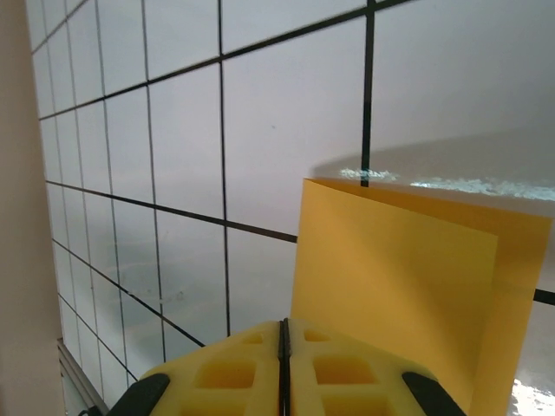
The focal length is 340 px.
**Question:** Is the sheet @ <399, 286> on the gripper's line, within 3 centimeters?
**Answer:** no

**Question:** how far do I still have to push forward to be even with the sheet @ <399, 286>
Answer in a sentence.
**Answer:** Measured along the approach axis, the fingertips are short of the sheet @ <399, 286> by 3.7 centimeters.

